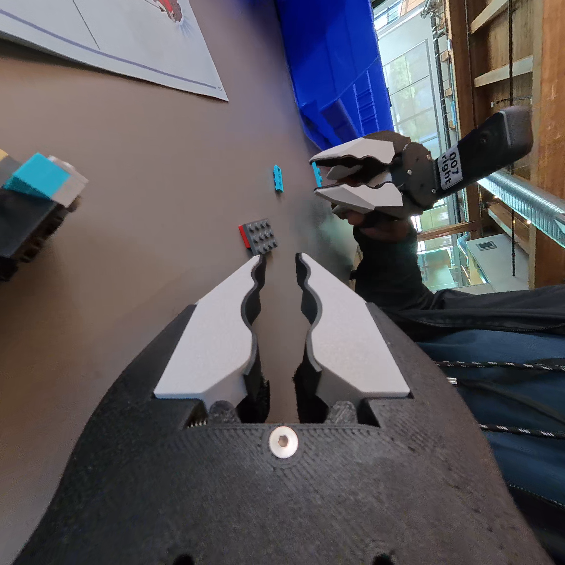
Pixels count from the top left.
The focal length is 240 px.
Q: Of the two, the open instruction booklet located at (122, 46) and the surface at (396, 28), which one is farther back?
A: Looks like the surface at (396, 28).
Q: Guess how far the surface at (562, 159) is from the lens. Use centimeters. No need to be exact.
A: Approximately 354 cm.
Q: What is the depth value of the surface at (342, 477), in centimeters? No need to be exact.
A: Looks like 5 cm.
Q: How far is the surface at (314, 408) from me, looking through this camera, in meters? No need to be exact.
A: Looks like 0.19 m.
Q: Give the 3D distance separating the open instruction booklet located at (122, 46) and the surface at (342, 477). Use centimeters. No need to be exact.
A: I get 18 cm.
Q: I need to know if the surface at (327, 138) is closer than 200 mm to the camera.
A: No.
